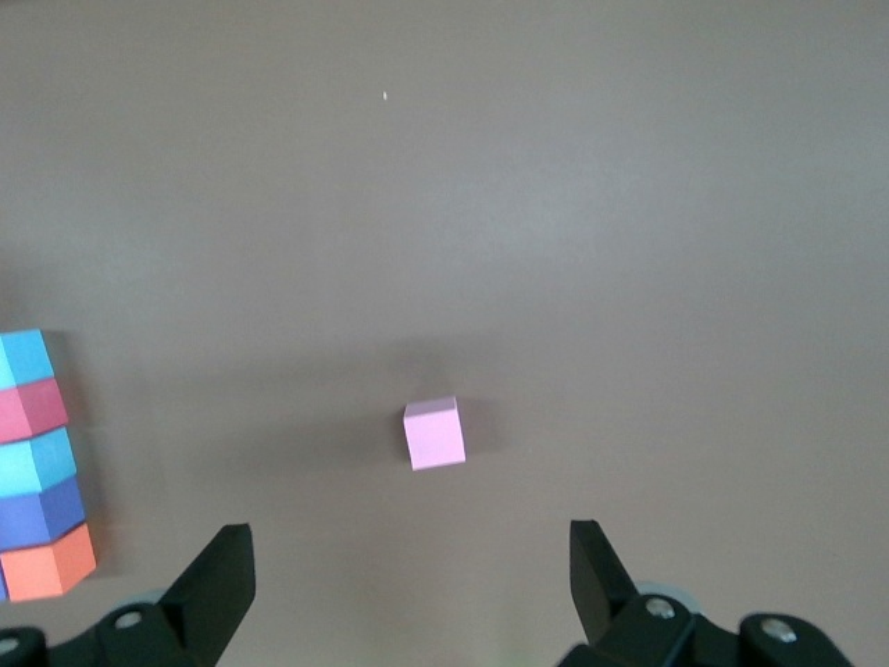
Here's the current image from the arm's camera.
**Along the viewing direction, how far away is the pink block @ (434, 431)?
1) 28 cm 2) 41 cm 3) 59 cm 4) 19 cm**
3)

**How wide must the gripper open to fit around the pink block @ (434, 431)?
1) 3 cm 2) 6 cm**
2)

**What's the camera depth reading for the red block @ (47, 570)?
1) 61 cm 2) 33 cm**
1)

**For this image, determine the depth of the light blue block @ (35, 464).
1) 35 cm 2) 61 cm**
2)

